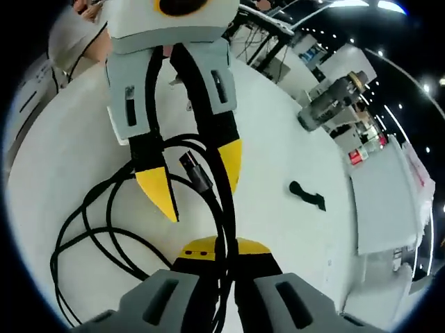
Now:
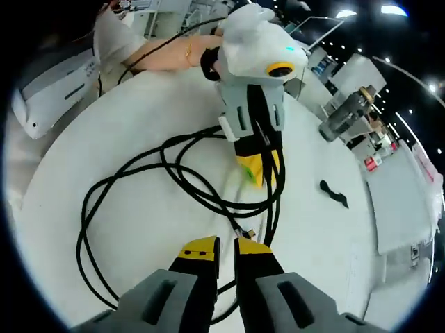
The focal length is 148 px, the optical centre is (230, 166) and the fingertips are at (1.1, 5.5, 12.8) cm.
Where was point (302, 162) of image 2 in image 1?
[270, 158]
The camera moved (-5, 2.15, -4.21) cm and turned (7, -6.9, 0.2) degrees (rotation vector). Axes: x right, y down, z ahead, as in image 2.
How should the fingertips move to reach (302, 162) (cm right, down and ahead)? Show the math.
In image 1: (270, 158)
Lens distortion: small
Without the rotation = (270, 158) rotated by (-7, 6.9, -0.2) degrees = (290, 176)
Disparity in y = 176 - 162 = 14 px
Pixels from centre = 176 - 166 = 10 px
Depth = (focal length · move down - pixels from centre · move ahead) / disparity = (148 · 2.15 - 10 · (-4.21)) / 14 = (318.2 - (-42.1)) / 14 = 360.3 / 14 = 25.7 cm
Right of the camera ≈ 13.8 cm
Down from the camera ≈ -0.7 cm
Offset = (right, down, depth) - fingertips = (13.8, -0.7, 25.7) - (1.1, 5.5, 12.8) = (12.7, -6.2, 12.9) cm
Between the fingers? no
